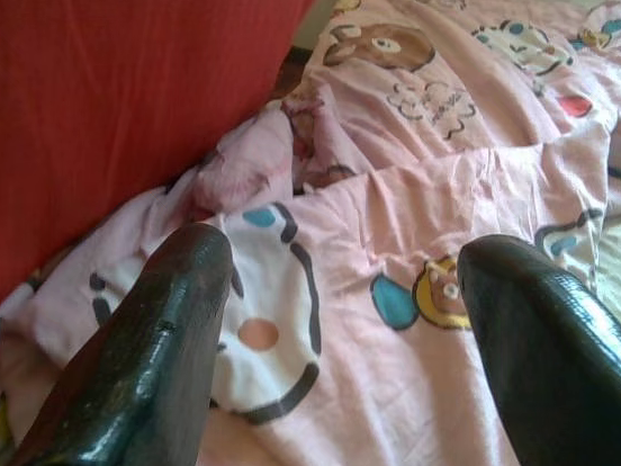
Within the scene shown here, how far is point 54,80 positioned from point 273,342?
21.1cm

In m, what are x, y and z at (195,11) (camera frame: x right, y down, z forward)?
(-0.077, -0.146, 0.300)

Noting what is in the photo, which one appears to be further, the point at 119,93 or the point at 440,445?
the point at 440,445

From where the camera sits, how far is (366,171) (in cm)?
54.1

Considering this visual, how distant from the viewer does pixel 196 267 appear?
0.082 meters

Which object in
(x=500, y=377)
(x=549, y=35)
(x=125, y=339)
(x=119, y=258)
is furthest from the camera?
(x=549, y=35)

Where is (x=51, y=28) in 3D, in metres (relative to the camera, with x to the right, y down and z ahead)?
(-0.117, -0.092, 0.205)

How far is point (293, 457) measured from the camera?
28.1 centimetres

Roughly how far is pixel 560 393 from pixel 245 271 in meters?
0.289

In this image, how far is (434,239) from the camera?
423 mm

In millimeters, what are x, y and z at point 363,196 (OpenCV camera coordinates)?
(52, -36, 457)

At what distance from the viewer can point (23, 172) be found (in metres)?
0.254

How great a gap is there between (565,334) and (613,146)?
65.0 cm

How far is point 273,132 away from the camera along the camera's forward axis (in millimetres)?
533

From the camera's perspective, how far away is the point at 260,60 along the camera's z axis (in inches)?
19.40

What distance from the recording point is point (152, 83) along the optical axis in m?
0.313

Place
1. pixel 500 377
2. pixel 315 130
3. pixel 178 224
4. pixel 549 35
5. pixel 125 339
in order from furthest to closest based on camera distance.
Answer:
pixel 549 35, pixel 315 130, pixel 178 224, pixel 500 377, pixel 125 339

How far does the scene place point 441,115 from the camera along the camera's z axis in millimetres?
674

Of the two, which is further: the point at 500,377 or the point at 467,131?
the point at 467,131

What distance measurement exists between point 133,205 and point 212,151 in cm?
13.1

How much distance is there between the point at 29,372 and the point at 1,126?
159 mm

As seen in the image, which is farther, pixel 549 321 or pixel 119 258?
pixel 119 258

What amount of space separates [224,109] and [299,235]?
7.47 inches
